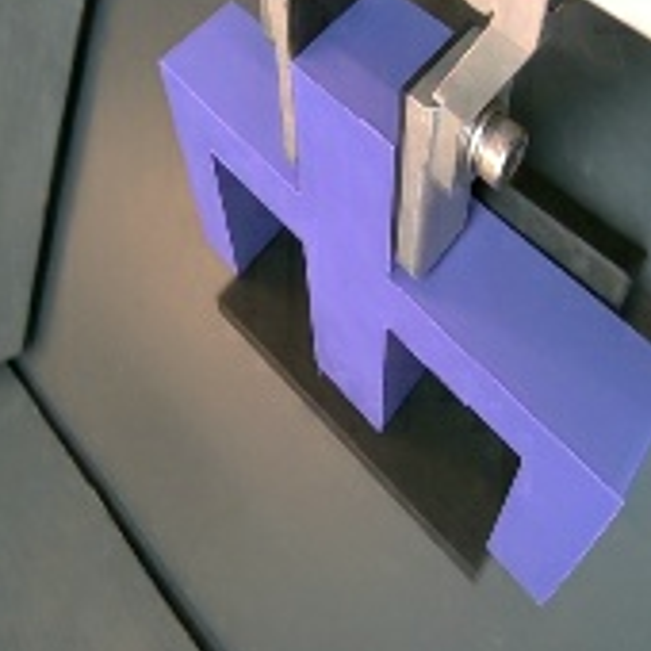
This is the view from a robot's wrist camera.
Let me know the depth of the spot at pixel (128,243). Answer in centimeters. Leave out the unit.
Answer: 31.2
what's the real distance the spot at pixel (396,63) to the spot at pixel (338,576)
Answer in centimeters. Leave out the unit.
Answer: 18.1
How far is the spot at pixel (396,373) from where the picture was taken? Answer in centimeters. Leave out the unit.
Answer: 18.6
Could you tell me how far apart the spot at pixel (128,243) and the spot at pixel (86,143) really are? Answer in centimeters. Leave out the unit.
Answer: 5.0
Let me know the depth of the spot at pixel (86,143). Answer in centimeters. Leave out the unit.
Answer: 32.2
